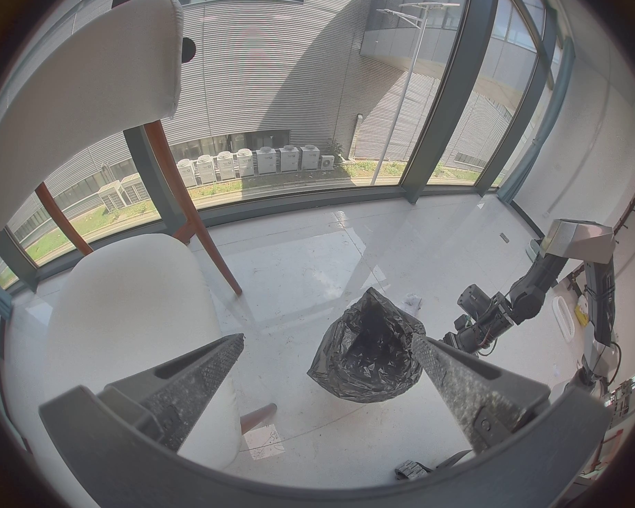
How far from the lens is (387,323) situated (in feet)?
1.291

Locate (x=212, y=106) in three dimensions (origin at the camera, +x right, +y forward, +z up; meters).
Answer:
(-0.395, 0.486, 0.545)

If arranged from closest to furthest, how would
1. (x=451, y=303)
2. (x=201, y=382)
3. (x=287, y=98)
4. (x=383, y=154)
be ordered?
1. (x=201, y=382)
2. (x=287, y=98)
3. (x=451, y=303)
4. (x=383, y=154)

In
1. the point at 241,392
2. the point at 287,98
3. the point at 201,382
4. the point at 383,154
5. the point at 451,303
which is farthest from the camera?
the point at 383,154

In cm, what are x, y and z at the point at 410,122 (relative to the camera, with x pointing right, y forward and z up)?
(55.4, 84.2, 78.8)

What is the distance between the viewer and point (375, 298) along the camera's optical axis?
0.404 m

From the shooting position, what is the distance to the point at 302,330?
0.596 metres

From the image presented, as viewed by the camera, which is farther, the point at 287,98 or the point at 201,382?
the point at 287,98

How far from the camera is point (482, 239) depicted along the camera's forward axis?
3.784ft

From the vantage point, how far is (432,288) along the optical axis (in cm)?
78.4

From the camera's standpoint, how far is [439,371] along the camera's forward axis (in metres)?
0.060

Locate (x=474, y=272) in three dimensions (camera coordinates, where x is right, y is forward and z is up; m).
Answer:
(0.991, 0.903, -0.117)

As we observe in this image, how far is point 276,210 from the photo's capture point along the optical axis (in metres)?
0.921

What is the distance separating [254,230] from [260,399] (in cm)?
70.2

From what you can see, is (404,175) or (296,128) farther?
(404,175)

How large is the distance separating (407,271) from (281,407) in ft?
2.547

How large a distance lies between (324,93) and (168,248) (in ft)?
2.657

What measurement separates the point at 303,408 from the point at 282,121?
106.1 centimetres

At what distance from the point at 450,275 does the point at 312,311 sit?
0.794m

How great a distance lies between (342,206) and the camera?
3.468 feet

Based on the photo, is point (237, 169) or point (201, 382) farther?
point (237, 169)

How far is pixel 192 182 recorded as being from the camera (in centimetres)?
68.7

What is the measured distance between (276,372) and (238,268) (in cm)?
42.8
